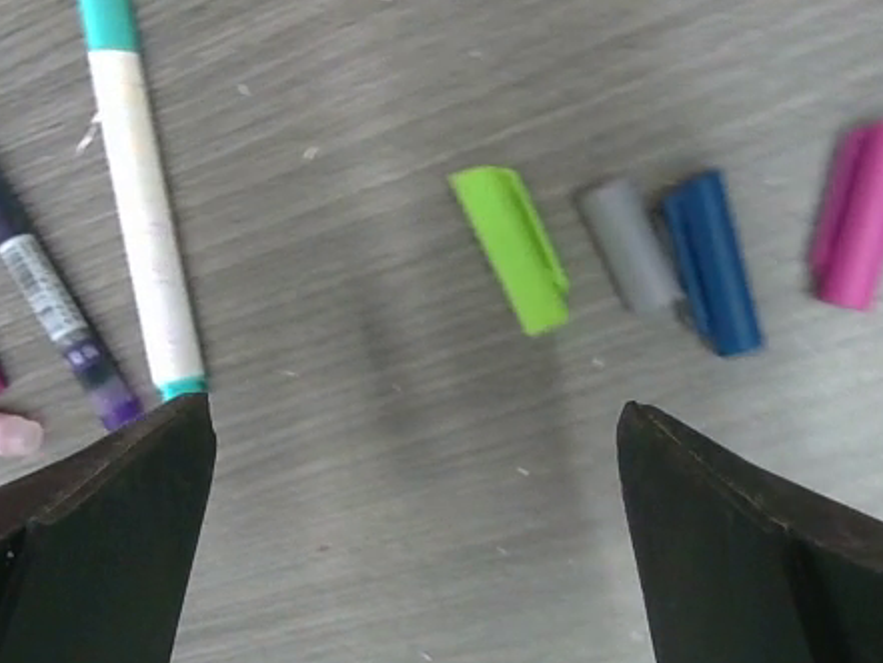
Operator: What is the direct line distance between the green cap seen at column 493, row 195 and the pink cap seen at column 879, row 155? A rough figure will do.
Robot: 8 cm
Operator: What's the range from the camera to the blue cap seen at column 697, row 209? A rough figure will do.
Robot: 17 cm
Operator: 3 cm wide hole, the blue cap seen at column 697, row 209 pass or not
Write 1 for yes and 0 for no.
Robot: 1
Operator: When you look at this photo, can you tell me which of the two, the marker seen at column 173, row 349 or the pink cap seen at column 879, row 155, is positioned farther away from the camera that took it?
Robot: the marker
